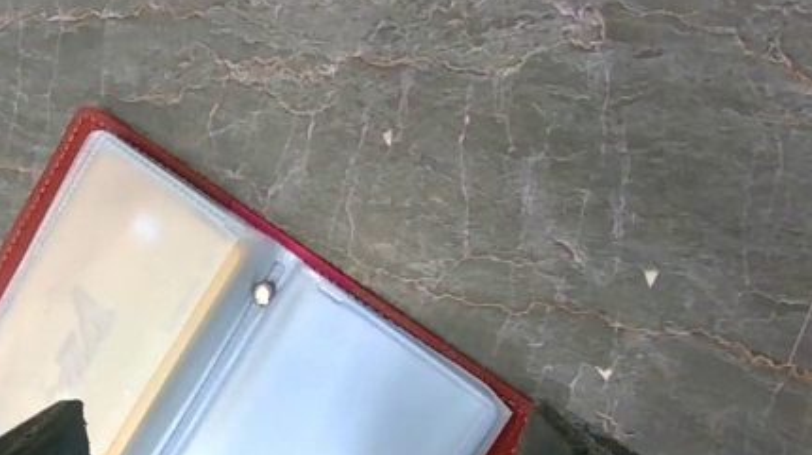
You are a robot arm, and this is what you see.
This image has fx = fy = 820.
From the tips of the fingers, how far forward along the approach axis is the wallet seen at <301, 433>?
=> 2.7 cm
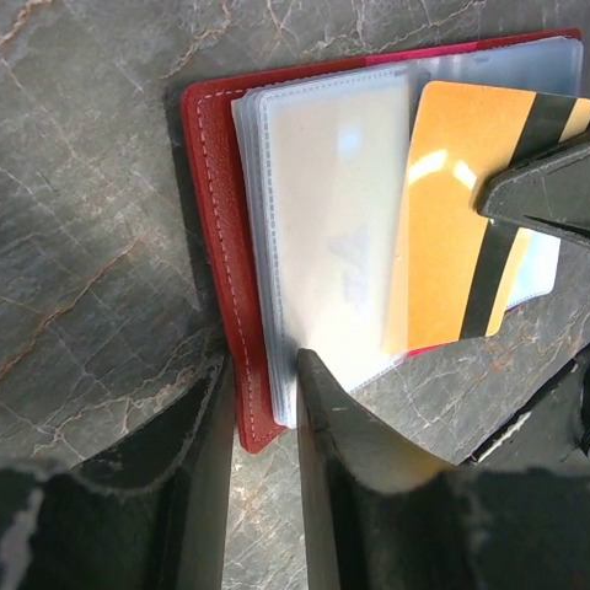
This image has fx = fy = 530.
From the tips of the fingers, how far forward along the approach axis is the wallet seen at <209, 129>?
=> 2.7 cm
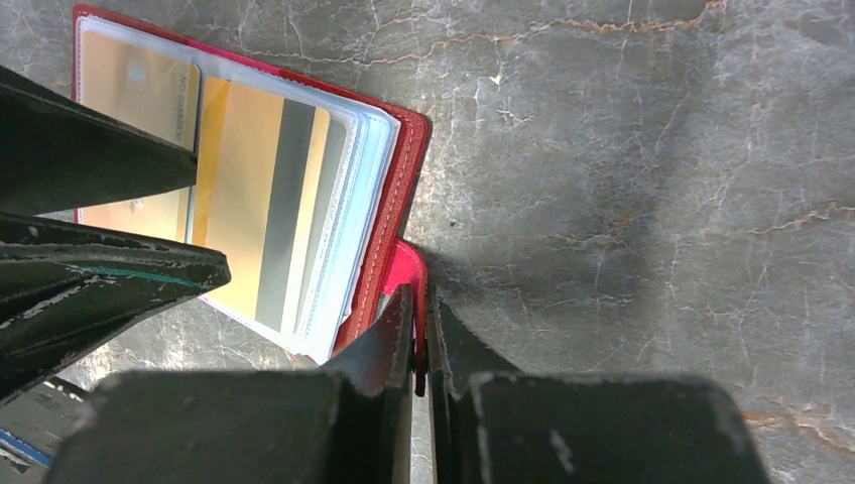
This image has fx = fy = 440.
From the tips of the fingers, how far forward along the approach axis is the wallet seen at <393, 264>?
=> 0.9 cm
